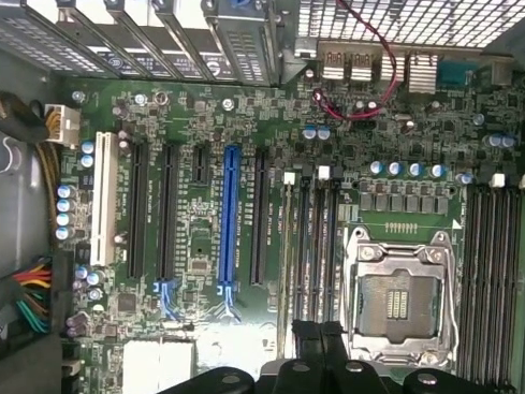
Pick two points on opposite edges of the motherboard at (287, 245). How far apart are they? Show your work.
Actual span ~ 27.1 cm
Opposite edges: (73, 251), (475, 241)
Apparent span = sqrt((475 - 73)**2 + (251 - 241)**2) = 402 px
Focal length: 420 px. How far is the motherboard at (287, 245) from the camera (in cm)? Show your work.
Distance from the camera = focal length * actual span / apparent span = 420 * 27.1 / 402 = 28.3 cm
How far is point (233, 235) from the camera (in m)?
0.281
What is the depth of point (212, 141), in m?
0.285
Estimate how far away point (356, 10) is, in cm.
21.0
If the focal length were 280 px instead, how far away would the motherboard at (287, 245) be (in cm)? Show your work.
Distance from the camera = focal length * actual span / apparent span = 280 * 27.1 / 402 = 18.9 cm
